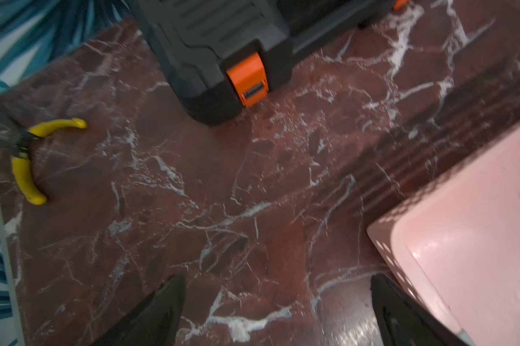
How far left/right must the TCP travel to sit in line with the pink perforated basket at [479, 225]? [m] -> right 0.205 m
How far forward until the jaws are level with the pink perforated basket at [479, 225]? [m] -> 0.090 m
